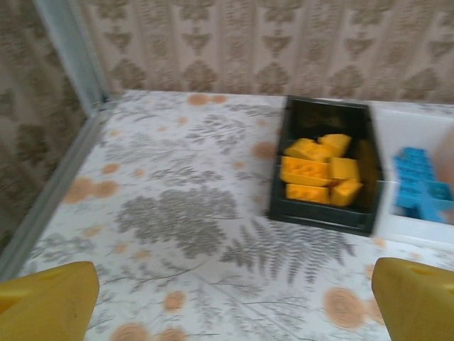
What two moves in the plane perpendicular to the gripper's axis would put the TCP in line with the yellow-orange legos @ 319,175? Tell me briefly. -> It's 12.0cm right and 9.7cm down.
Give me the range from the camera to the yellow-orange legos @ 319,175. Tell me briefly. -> The yellow-orange legos @ 319,175 lies at roughly 37.5cm from the camera.
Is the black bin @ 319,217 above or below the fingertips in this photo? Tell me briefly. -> In the photo, the black bin @ 319,217 is above the fingertips.
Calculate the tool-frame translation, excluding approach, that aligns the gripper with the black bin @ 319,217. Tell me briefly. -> Go 10.1cm right and 11.3cm down.
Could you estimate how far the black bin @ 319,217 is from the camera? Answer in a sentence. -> In camera coordinates, the black bin @ 319,217 has a depth of 31.6cm.
